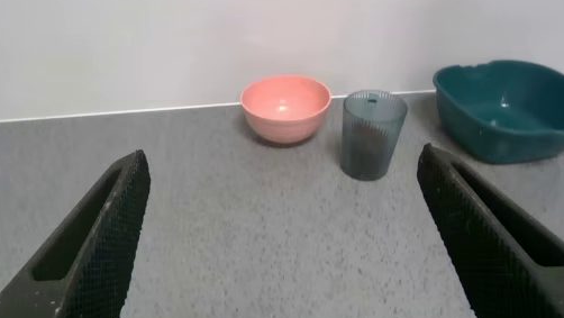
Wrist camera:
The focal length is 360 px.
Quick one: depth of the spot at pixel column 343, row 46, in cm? 68.3 cm.
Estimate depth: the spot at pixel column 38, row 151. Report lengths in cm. 59.9 cm.
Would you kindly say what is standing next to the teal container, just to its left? A grey ribbed cup is standing next to the teal container.
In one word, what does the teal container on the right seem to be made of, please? Plastic
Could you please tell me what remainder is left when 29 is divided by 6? The remainder is 5.
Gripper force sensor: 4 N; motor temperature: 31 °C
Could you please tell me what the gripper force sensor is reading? The gripper force sensor is reading 4 N.
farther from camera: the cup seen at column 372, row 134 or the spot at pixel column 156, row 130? The spot at pixel column 156, row 130.
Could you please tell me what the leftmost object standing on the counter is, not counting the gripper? It is a small pink bowl.
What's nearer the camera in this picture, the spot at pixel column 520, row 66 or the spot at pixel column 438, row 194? The spot at pixel column 438, row 194.
